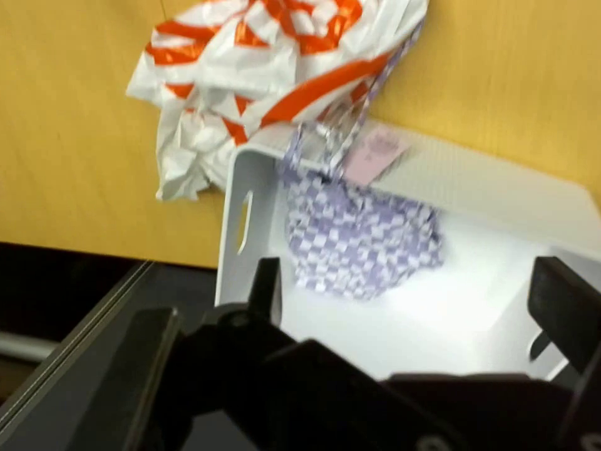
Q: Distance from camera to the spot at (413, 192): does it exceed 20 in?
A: No.
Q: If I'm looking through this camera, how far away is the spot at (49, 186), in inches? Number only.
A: 31.5
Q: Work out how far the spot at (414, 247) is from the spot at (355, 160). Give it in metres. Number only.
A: 0.176
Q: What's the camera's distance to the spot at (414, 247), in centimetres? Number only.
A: 54.3
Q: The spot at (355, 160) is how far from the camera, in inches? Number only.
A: 16.3
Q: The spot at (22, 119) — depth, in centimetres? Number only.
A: 72.8
